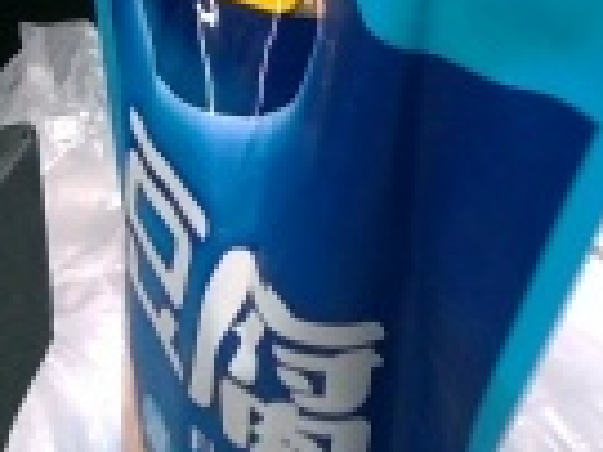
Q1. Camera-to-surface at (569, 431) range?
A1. 309 mm

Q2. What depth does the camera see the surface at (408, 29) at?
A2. 111 mm

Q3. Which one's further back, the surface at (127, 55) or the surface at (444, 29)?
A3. the surface at (127, 55)

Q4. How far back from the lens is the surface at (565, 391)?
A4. 324 mm

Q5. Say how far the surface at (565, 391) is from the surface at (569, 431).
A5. 18 mm

